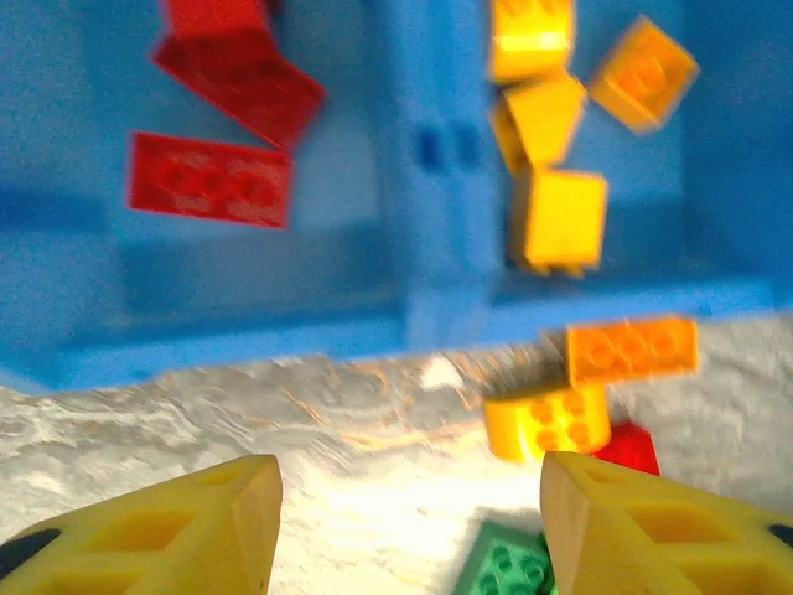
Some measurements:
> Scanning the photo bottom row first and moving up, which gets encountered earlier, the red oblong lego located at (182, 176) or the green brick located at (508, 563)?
The green brick
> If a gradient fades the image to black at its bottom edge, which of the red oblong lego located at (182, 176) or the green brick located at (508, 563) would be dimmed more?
The green brick
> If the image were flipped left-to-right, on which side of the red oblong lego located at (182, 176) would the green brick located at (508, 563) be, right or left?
Left
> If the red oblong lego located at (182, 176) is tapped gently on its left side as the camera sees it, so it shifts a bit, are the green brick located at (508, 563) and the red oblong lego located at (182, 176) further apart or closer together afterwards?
Closer together
